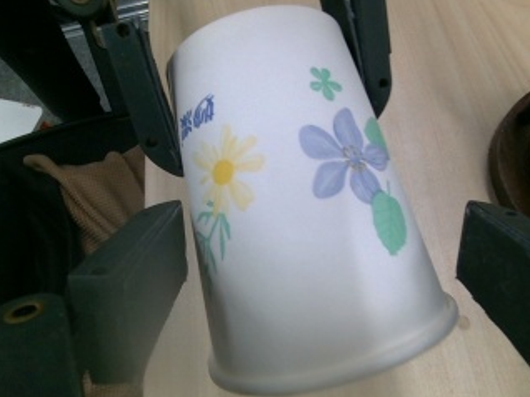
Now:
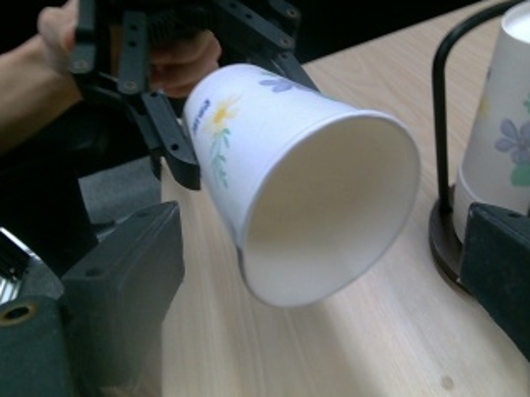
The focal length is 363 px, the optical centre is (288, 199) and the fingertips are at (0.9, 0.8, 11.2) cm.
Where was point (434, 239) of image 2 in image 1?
[497, 153]
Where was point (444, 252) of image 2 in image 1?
[506, 176]
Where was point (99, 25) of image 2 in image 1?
out of view
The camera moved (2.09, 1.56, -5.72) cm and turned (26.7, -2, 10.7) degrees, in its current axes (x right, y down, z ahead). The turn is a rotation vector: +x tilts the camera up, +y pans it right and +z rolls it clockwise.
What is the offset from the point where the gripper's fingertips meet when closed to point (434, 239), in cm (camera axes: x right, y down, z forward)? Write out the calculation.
Match in image 1: (497, 153)
Lens distortion: small
With the camera's turn undone = (497, 153) rotated by (-26.7, 2, -10.7) degrees = (524, 284)
Disparity in x = 524 - 434 = 90 px
Pixels from centre = 524 - 288 = 236 px
Depth = (focal length * move right - pixels from centre * move ahead) / disparity = (363 * 2.09 - 236 * (-5.72)) / 90 = (758.67 - (-1349.92)) / 90 = 2108.59 / 90 = 23.4 cm
Right of the camera = (x - centre x) * depth / focal length = (434 - 288) * 23.4 / 363 = 9.4 cm
Down from the camera = (y - centre y) * depth / focal length = (239 - 199) * 23.4 / 363 = 2.6 cm
From the fingertips = (right, down, depth) - fingertips = (9.4, 2.6, 23.4) - (0.9, 0.8, 11.2) = (8.5, 1.8, 12.2) cm
If I closed now, would that point be between the fingertips? no
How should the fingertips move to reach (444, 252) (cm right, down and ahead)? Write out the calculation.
Match in image 1: (506, 176)
Lens distortion: small
With the camera's turn undone = (506, 176) rotated by (-26.7, 2, -10.7) degrees = (545, 307)
Disparity in x = 545 - 444 = 101 px
Pixels from centre = 545 - 288 = 257 px
Depth = (focal length * move right - pixels from centre * move ahead) / disparity = (363 * 2.09 - 257 * (-5.72)) / 101 = (758.67 - (-1470.04)) / 101 = 2228.71 / 101 = 22.1 cm
Right of the camera = (x - centre x) * depth / focal length = (444 - 288) * 22.1 / 363 = 9.5 cm
Down from the camera = (y - centre y) * depth / focal length = (252 - 199) * 22.1 / 363 = 3.2 cm
From the fingertips = (right, down, depth) - fingertips = (9.5, 3.2, 22.1) - (0.9, 0.8, 11.2) = (8.6, 2.4, 10.9) cm
If I closed now, would that point be between the fingertips? no
